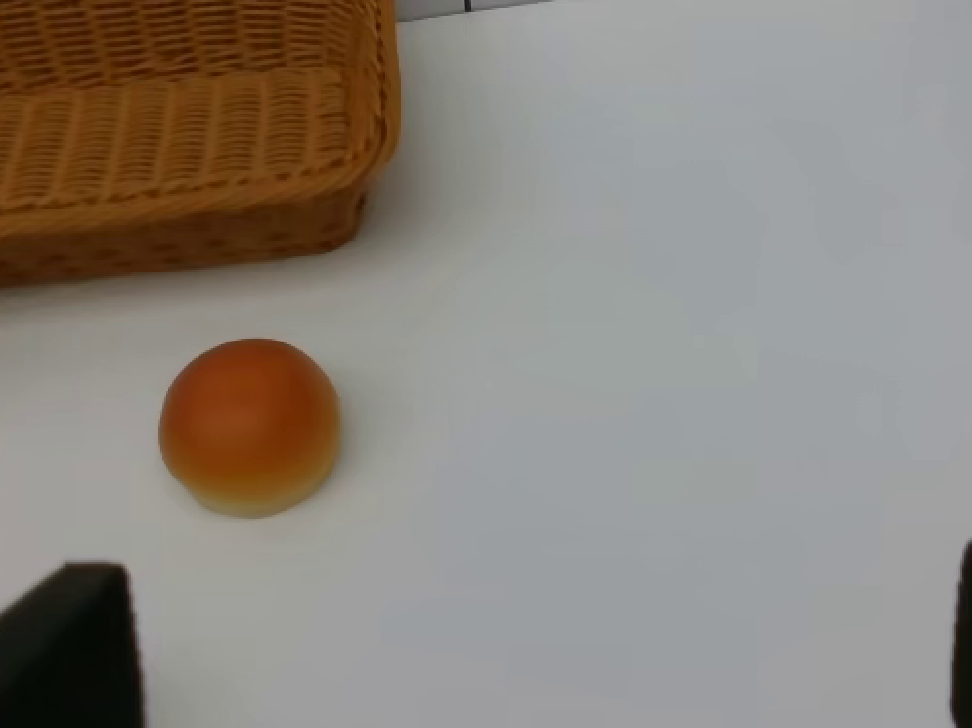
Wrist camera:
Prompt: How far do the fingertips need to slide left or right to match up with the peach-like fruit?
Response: left by 9.4 centimetres

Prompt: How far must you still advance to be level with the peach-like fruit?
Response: 27.6 centimetres

